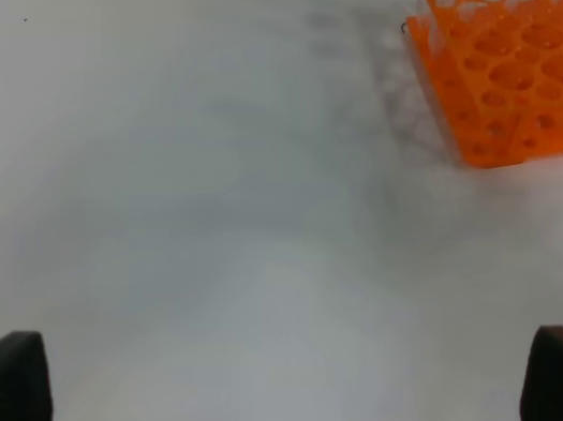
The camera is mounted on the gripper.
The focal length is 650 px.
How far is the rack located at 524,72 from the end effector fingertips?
about 34.8 centimetres
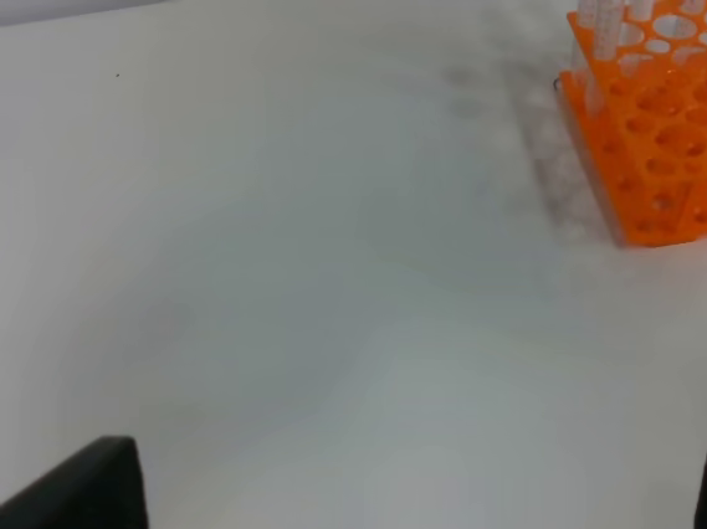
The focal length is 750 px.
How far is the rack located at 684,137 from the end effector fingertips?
about 34.8 centimetres
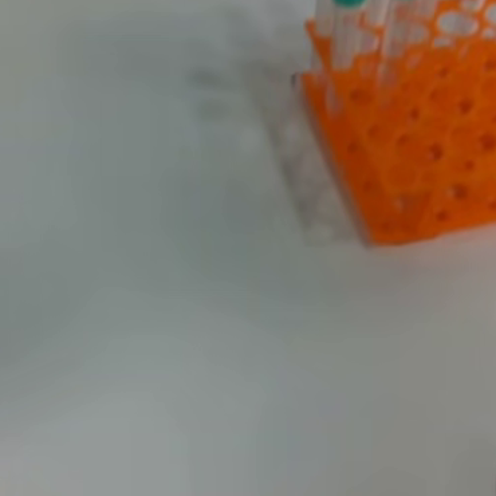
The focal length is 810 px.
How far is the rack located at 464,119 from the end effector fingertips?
about 40.5 centimetres
